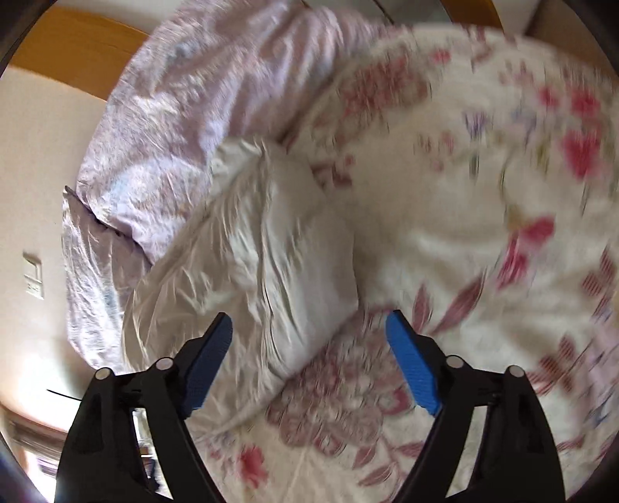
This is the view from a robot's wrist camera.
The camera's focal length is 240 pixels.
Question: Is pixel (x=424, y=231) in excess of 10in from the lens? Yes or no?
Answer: no

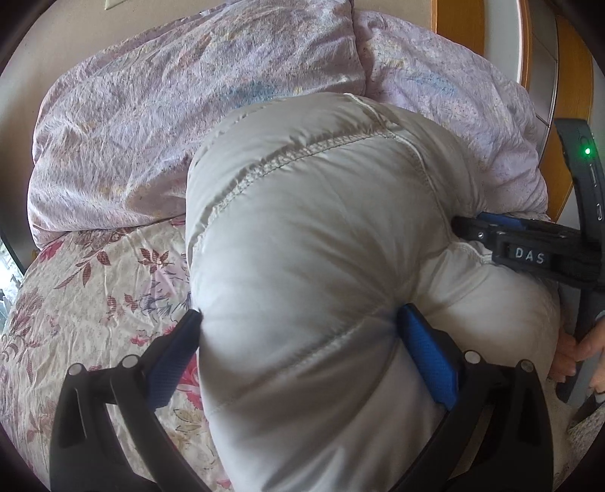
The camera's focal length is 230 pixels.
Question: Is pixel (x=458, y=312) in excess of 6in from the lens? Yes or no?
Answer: no

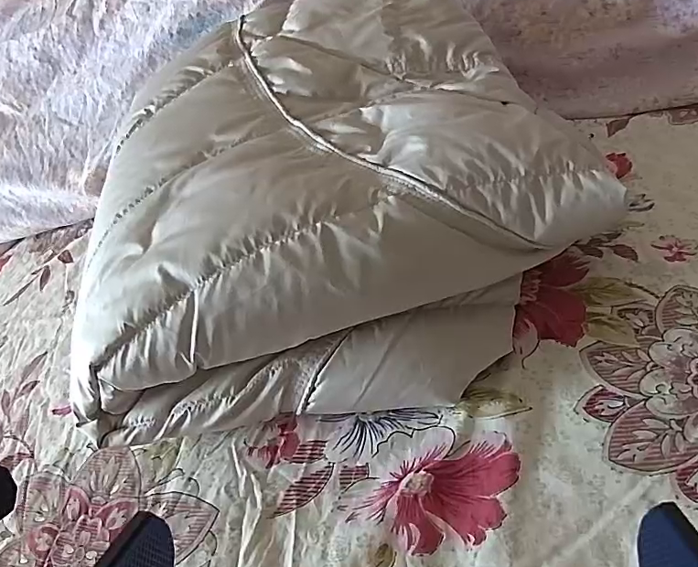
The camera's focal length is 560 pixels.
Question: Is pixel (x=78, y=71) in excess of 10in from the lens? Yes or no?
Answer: yes

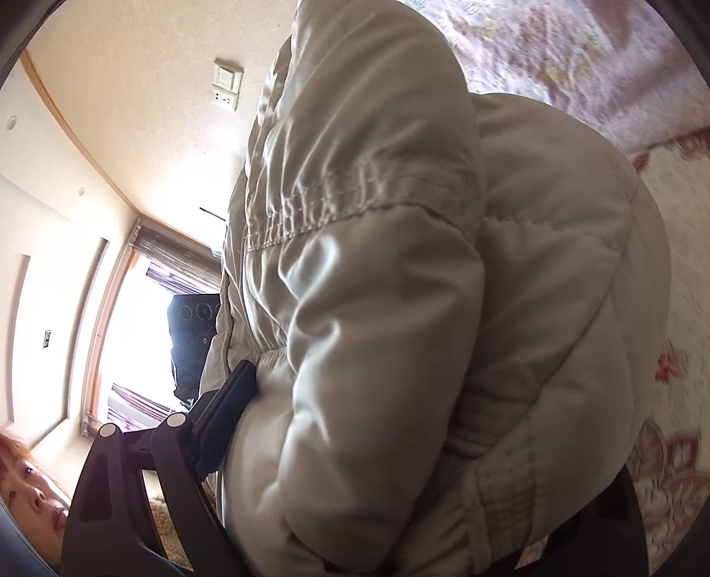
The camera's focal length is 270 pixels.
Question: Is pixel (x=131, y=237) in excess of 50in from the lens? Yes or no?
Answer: yes

